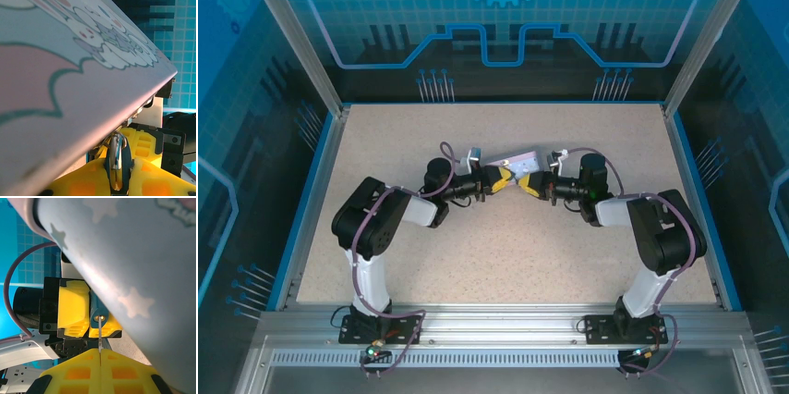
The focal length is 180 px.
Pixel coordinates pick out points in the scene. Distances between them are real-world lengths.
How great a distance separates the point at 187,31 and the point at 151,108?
55.8 centimetres

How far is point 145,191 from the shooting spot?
0.209 feet

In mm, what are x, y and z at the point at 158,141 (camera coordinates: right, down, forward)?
(52, 37, 153)

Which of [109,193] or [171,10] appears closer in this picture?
[109,193]

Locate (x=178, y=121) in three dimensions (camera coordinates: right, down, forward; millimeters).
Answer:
(119, 34, 260)

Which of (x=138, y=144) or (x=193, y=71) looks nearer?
(x=138, y=144)

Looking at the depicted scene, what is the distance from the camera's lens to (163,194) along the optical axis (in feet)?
0.214

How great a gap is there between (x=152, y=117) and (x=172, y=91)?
1.684ft

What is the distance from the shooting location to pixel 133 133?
0.542ft

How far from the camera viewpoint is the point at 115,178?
3.00 inches

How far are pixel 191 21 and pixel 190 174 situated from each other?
1.735ft

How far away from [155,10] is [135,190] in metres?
0.693

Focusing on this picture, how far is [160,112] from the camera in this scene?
195 millimetres

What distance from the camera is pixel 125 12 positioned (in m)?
0.654

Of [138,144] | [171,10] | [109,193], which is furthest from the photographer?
[171,10]

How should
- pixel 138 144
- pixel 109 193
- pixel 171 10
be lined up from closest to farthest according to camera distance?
1. pixel 109 193
2. pixel 138 144
3. pixel 171 10

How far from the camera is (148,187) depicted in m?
0.066

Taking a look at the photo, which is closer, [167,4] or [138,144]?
[138,144]

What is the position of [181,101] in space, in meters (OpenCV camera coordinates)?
(0.310, 0.013, 0.655)

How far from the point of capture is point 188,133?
24.5 centimetres

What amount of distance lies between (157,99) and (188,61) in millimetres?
530

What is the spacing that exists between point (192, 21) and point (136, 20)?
0.198 meters

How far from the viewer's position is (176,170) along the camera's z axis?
18.0 centimetres
